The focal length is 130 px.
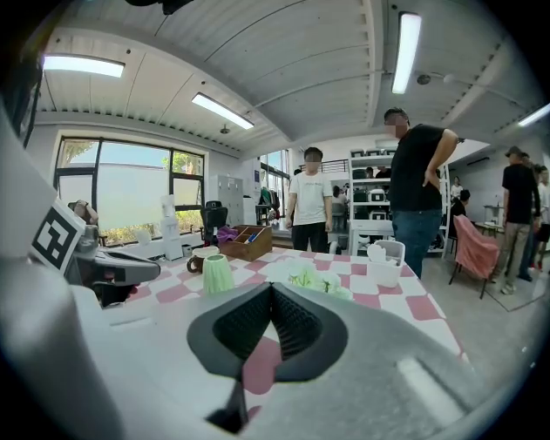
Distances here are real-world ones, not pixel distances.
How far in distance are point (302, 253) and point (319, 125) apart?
3.265m

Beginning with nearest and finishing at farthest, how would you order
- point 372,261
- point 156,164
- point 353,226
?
point 372,261, point 353,226, point 156,164

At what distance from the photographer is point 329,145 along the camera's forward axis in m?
5.882

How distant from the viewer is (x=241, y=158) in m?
4.019

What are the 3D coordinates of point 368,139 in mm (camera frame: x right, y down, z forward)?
(4408, -3767, 4865)

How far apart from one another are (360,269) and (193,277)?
0.519m

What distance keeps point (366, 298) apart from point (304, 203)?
1.248 metres

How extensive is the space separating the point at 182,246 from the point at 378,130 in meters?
4.945

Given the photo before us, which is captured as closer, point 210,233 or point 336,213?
point 210,233

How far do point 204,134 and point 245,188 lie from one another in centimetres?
211.9

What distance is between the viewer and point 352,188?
2188mm

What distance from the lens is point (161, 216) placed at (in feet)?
8.078

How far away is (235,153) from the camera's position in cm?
379.9

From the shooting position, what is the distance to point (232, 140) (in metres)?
3.233

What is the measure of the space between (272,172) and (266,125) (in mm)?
3381

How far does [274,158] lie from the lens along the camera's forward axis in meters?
6.228

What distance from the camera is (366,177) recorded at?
2122 mm

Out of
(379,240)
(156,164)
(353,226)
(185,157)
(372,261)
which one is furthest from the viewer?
(185,157)

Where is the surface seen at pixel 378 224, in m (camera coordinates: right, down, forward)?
(1.276, 0.057, 1.379)

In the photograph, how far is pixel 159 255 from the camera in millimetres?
2190

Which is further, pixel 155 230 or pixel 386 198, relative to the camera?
pixel 155 230

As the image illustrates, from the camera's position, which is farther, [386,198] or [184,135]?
[184,135]

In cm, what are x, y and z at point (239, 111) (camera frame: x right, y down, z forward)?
(-68.9, -209.9, 207.2)
